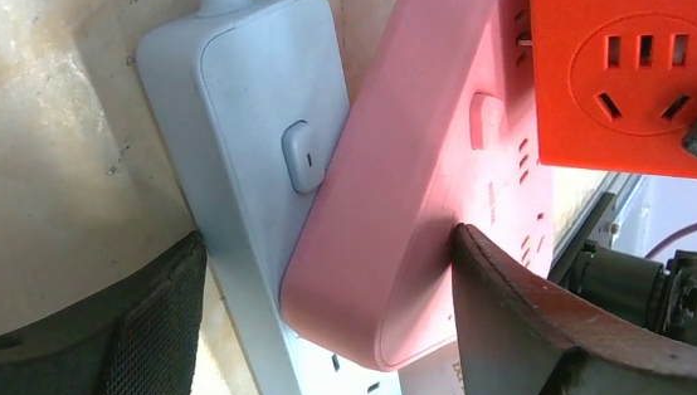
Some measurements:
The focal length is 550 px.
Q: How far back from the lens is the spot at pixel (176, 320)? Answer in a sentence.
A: The distance between the camera and the spot at pixel (176, 320) comes out to 11.2 cm.
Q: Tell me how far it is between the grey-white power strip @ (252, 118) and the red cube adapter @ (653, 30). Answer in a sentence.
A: The estimated distance from the red cube adapter @ (653, 30) to the grey-white power strip @ (252, 118) is 8.8 cm.
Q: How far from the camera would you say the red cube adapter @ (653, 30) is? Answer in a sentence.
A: The depth of the red cube adapter @ (653, 30) is 11.5 cm.
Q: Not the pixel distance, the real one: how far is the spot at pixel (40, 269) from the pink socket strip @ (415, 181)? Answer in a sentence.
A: From the spot at pixel (40, 269) to the pink socket strip @ (415, 181) it is 8.7 cm.
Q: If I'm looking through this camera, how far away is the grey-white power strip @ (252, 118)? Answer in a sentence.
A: The grey-white power strip @ (252, 118) lies at roughly 11.9 cm from the camera.
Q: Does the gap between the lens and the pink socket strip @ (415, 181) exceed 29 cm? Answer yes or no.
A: No.
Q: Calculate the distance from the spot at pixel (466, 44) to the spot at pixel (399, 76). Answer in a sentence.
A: The Euclidean distance from the spot at pixel (466, 44) to the spot at pixel (399, 76) measures 1.8 cm.
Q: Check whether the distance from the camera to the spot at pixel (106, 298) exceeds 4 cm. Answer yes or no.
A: Yes.
